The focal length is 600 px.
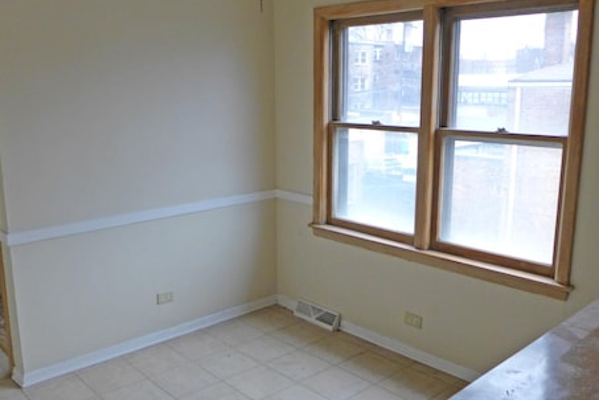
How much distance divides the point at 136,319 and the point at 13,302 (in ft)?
2.71

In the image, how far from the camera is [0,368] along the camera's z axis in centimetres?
365

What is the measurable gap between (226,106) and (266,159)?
536 mm

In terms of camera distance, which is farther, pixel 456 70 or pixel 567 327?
pixel 456 70

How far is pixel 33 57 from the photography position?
129 inches

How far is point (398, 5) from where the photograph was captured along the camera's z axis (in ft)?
11.8

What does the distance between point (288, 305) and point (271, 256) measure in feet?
1.35

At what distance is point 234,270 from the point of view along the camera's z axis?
14.8 feet

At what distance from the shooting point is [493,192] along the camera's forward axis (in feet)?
11.1

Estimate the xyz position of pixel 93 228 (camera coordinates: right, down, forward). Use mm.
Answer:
(-1285, 177, 3657)

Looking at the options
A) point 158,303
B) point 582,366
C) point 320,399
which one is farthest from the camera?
point 158,303

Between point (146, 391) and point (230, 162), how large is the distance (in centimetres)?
171

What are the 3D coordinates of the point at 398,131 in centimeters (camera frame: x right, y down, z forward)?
(62, -43, 380)

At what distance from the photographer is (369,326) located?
13.5 ft

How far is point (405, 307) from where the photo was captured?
12.6ft

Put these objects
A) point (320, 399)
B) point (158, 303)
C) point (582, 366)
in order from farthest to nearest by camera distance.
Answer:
1. point (158, 303)
2. point (320, 399)
3. point (582, 366)

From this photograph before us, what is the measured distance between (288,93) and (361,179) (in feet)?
2.81

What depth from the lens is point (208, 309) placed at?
4.37 m

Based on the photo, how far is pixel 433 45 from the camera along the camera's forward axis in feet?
11.3

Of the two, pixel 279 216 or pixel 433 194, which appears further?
pixel 279 216

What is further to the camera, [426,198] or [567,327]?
[426,198]

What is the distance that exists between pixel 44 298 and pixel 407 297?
2.25m

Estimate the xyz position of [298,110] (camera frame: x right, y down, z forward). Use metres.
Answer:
(-0.01, -0.65, 4.36)
